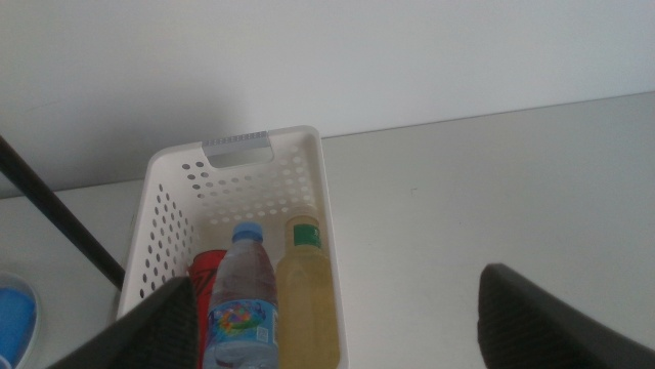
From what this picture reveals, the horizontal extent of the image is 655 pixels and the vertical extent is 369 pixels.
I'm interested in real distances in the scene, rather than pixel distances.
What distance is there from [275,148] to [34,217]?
1.381 ft

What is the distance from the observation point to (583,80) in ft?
2.063

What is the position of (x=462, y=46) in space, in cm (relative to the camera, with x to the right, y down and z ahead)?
(15.9, -17.3, 57.3)

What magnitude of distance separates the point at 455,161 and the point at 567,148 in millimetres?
142

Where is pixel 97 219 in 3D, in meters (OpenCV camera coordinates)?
(-0.332, 0.047, 0.657)

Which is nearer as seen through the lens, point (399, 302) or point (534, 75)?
point (399, 302)

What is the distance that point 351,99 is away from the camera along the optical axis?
2.074 ft

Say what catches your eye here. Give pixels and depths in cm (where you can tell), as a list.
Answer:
- dustbin (308,154): 50.5 cm
- red soda can (207,277): 48.0 cm
- thin black rod (61,226): 44.4 cm
- clear blue-capped water bottle (244,298)
- yellowish tea bottle (305,301): 42.7 cm

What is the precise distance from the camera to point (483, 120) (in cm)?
66.1

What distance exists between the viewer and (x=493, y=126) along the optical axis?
650 mm

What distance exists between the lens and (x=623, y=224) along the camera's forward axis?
1.714ft

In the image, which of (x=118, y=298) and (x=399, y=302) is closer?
(x=399, y=302)

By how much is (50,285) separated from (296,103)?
0.392m

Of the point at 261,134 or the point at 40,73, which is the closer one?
the point at 261,134

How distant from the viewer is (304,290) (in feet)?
1.436

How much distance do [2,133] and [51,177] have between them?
10.0 centimetres

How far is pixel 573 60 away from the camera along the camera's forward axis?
23.69 inches

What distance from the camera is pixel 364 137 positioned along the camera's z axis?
0.678 meters
